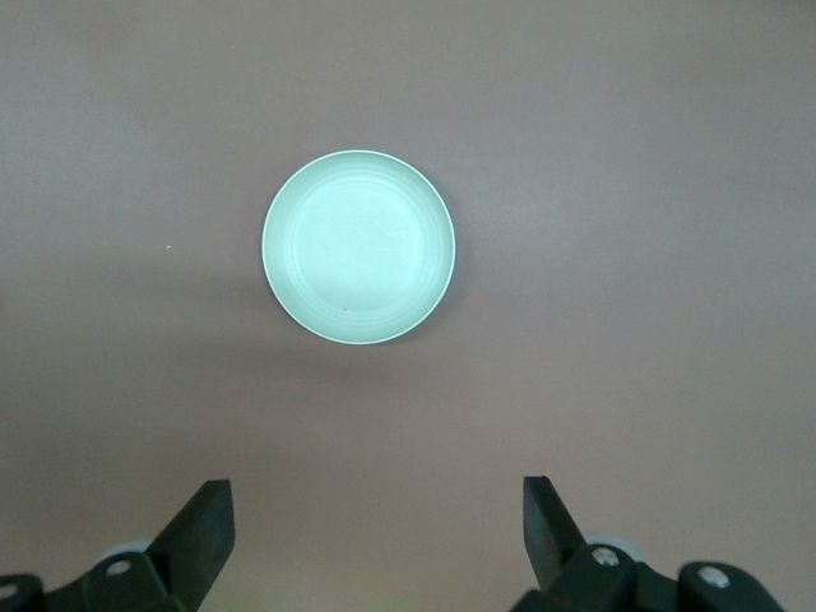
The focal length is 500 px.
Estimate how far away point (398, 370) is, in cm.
61.9
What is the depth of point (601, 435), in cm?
62.9
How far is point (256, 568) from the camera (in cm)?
65.4
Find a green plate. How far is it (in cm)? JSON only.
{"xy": [358, 246], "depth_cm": 59.4}
